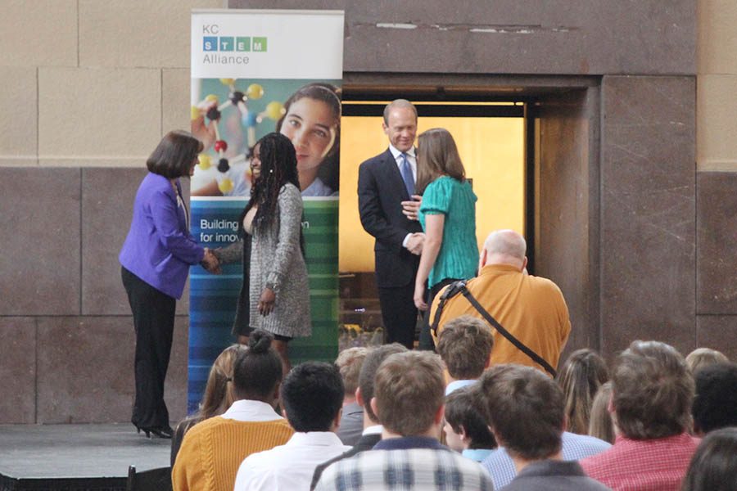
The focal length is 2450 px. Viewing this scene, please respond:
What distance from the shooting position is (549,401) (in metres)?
6.23

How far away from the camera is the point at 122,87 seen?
17383 mm

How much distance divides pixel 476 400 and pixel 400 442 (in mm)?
1726

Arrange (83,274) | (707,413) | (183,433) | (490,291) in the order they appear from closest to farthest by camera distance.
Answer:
(707,413)
(183,433)
(490,291)
(83,274)

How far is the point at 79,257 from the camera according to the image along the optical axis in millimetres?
17210

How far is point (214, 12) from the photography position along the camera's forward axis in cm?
1444

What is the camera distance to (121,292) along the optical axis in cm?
1724

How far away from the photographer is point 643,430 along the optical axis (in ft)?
23.6

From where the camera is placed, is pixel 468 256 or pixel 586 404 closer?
pixel 586 404

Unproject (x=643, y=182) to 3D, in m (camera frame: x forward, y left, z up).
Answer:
(17.74, -1.99, 0.45)

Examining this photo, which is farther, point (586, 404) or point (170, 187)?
point (170, 187)

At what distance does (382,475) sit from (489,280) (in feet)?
20.5

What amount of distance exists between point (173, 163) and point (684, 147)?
15.2 ft

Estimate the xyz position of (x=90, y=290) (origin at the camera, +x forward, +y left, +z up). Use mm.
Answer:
(17210, 1957, -320)

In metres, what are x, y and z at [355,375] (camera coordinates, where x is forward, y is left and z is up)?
(9.79, 0.05, -0.52)

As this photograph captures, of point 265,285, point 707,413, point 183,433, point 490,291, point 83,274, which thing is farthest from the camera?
point 83,274

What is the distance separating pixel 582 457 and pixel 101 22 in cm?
980

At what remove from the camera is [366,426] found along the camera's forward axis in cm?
807

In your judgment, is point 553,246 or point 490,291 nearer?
point 490,291

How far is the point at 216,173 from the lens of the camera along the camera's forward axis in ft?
48.1

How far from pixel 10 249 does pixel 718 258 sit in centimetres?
512

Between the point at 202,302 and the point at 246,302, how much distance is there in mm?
354

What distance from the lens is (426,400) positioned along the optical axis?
6.39m
